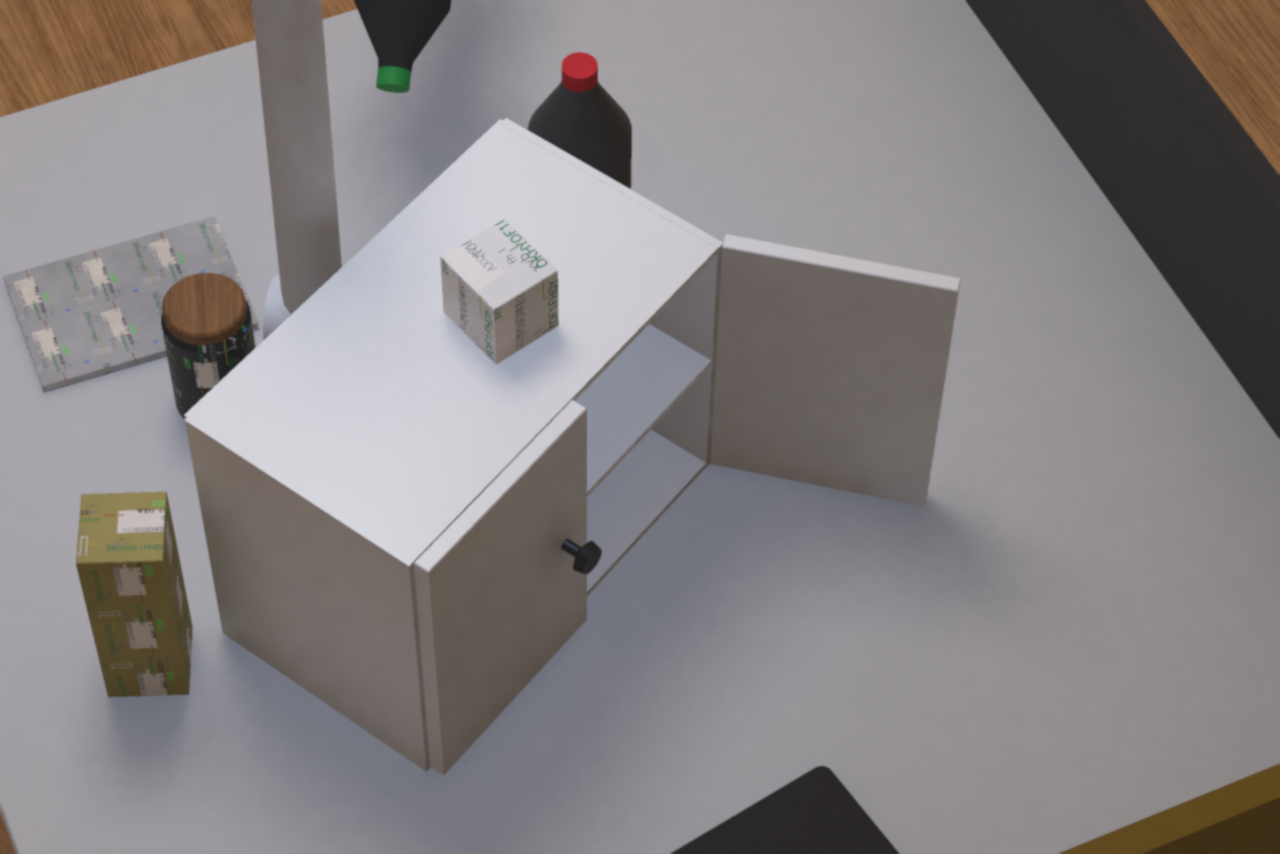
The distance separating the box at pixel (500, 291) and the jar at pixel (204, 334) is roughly 0.4 meters.
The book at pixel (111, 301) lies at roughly 2.7 meters from the camera.
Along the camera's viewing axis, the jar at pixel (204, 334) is 2.5 meters out.
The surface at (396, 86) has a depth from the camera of 2.7 meters.
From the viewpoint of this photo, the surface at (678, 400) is 2.6 meters away.
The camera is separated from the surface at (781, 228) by 2.8 meters.
